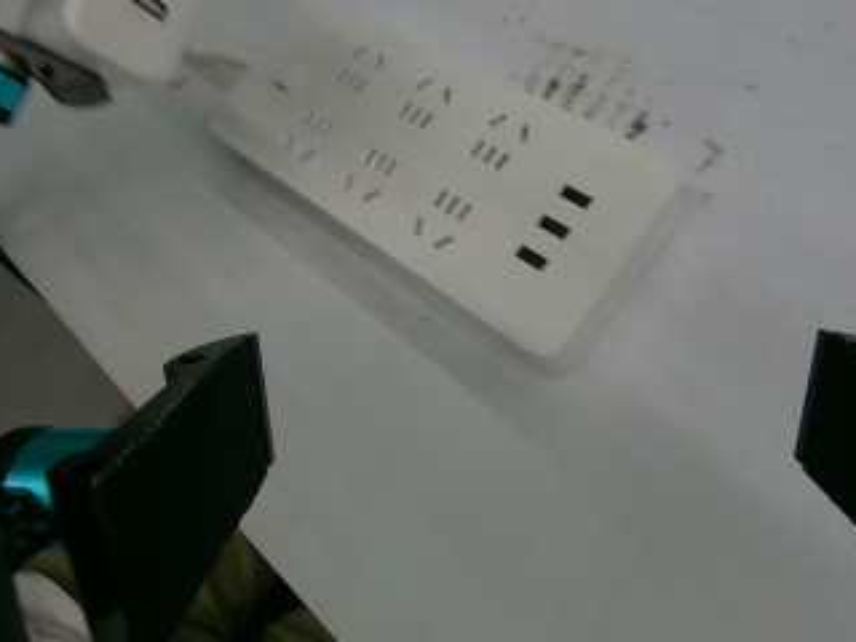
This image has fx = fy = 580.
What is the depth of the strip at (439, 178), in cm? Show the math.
Actual size ≈ 8.8 cm
Edge pixels: (389, 262), (497, 81)
Size in pixels = √((497 - 389)² + (262 - 81)²) = 211 px
Depth = focal length × actual size / size in pixels = 580 × 8.8 / 211 = 24.2 cm
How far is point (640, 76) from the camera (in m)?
0.252
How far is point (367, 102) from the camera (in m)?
0.258
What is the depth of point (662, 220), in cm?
21.0
